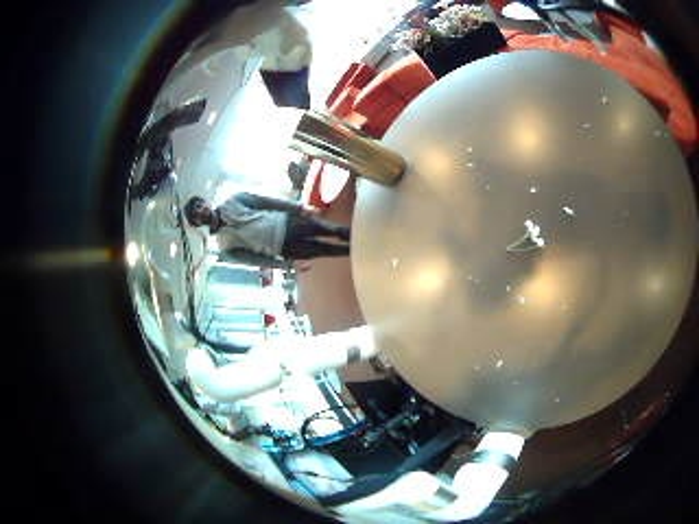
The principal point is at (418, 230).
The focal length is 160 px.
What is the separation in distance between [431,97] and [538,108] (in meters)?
0.317

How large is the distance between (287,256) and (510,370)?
1404 mm

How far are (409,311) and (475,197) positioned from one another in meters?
0.273

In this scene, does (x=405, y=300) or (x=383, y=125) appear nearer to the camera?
(x=405, y=300)

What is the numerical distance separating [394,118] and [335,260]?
82.48 inches

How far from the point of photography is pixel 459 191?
0.309 metres

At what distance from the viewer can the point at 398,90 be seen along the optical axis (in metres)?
1.084

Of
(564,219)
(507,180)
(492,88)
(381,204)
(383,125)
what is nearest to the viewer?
(564,219)

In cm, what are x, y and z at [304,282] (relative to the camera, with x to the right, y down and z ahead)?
(-265.7, 120.2, 320.6)

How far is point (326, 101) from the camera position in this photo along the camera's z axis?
121.65 inches

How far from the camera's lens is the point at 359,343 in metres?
0.377

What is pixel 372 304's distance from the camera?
419 millimetres

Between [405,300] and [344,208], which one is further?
[344,208]

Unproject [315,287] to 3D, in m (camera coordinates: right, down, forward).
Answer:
(-2.000, 1.084, 2.729)

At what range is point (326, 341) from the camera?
0.336 meters

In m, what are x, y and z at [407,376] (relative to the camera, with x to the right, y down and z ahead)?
(-0.029, 0.351, 0.310)

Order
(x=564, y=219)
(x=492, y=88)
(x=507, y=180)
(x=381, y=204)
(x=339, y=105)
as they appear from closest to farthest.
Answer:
(x=564, y=219) < (x=507, y=180) < (x=492, y=88) < (x=381, y=204) < (x=339, y=105)

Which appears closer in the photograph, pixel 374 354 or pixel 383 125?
pixel 374 354

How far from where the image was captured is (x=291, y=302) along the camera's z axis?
360.7 cm

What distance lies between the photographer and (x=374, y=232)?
458 mm

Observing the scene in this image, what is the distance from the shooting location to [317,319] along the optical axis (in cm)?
253.1

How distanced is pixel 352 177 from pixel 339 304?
6.175ft

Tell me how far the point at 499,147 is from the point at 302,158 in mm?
4878
